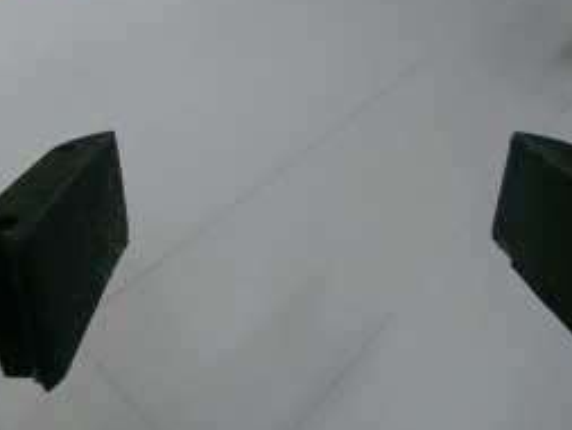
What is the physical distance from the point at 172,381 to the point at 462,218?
0.511 feet

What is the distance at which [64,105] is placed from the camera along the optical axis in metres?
0.287

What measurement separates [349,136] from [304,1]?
16.4cm

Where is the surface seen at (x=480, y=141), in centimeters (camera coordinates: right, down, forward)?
(11.3, -4.3, 28.5)

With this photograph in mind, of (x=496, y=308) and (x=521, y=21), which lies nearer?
(x=496, y=308)

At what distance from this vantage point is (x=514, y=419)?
0.598ft

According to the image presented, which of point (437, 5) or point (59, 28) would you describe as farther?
point (437, 5)

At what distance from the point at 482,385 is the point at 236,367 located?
95 mm

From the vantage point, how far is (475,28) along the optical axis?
37.1 centimetres

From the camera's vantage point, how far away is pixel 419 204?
0.819 ft

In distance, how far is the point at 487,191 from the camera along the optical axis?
10.18 inches

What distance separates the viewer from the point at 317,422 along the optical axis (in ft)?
0.584

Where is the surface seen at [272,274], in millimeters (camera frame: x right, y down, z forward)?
(-6, 26, 218)

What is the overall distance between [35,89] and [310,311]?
220mm

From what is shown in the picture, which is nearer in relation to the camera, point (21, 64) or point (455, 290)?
point (455, 290)

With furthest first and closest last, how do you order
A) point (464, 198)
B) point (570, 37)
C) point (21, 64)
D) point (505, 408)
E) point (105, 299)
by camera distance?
point (570, 37)
point (21, 64)
point (464, 198)
point (105, 299)
point (505, 408)

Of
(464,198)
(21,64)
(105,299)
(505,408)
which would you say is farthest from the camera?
(21,64)

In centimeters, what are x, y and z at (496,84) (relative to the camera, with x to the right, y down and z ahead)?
(13.9, -8.6, 32.3)

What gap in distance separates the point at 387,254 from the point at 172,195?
0.108m

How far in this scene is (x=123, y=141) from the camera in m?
0.269

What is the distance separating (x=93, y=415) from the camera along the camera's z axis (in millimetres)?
175

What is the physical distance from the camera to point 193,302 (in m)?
0.207
